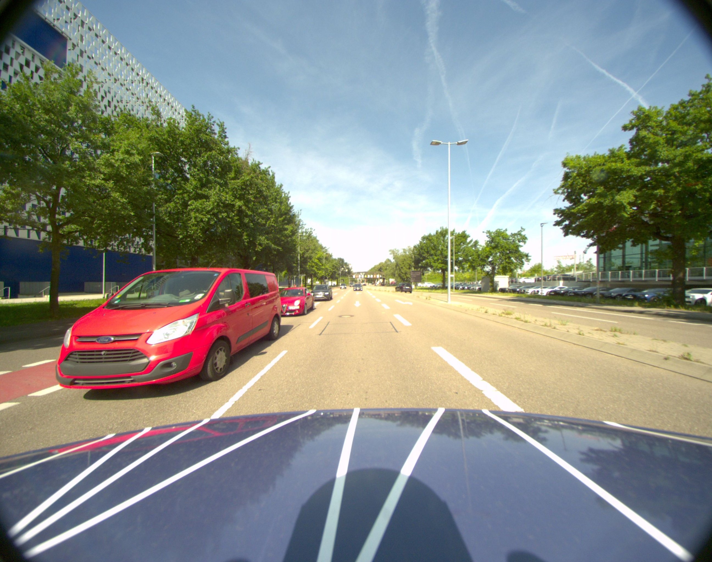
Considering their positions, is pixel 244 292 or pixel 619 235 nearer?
pixel 244 292

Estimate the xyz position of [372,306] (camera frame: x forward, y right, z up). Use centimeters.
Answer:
(1757, 104, -158)

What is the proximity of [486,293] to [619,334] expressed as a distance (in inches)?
1164

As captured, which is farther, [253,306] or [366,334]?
[366,334]

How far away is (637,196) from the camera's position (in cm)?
1265

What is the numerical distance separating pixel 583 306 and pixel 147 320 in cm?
2300

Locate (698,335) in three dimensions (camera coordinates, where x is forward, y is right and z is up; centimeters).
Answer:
(794, 1085, -164)

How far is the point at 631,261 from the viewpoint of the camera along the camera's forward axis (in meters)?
50.4

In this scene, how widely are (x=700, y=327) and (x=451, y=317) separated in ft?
30.0

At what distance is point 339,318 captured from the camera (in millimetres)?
11920

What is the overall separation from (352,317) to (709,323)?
1540 cm

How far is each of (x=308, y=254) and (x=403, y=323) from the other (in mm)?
41039

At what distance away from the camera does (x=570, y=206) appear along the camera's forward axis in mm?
19321

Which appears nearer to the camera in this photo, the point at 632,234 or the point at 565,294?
the point at 632,234

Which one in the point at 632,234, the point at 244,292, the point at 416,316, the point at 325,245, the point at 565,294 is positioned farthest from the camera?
the point at 325,245

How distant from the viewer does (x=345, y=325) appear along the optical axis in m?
10.0

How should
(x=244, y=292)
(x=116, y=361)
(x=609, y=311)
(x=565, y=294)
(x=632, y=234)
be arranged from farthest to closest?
(x=565, y=294)
(x=632, y=234)
(x=609, y=311)
(x=244, y=292)
(x=116, y=361)

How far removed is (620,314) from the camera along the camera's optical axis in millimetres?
13523

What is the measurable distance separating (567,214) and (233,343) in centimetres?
2087

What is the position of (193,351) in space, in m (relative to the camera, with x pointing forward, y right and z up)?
(3.64, -2.39, -0.99)

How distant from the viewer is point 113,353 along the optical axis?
124 inches

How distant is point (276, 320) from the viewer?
7429mm

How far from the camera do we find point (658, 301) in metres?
15.1
